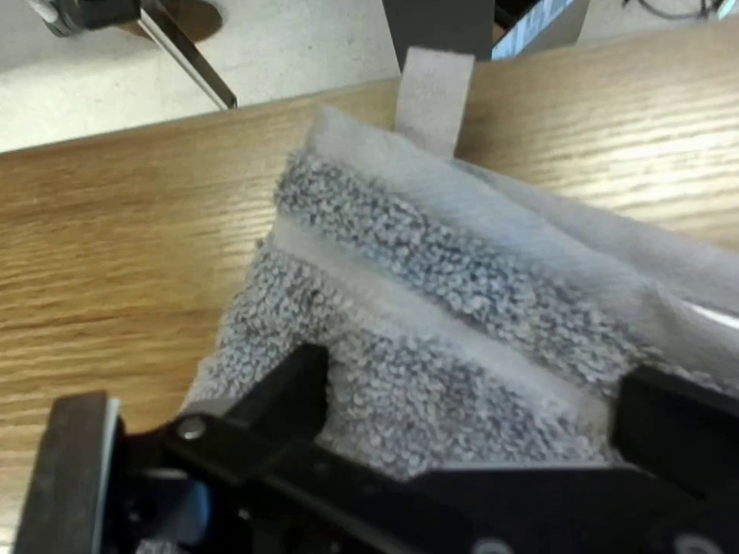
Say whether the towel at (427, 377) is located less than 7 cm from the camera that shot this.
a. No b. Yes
a. No

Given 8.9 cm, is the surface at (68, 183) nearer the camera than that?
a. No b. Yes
a. No

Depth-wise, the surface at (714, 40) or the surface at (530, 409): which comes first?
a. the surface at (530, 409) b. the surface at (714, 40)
a. the surface at (530, 409)

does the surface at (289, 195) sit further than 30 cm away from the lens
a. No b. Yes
a. No

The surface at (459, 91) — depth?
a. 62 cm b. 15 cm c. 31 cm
b. 15 cm

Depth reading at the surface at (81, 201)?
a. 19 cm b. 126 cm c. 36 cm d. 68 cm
a. 19 cm

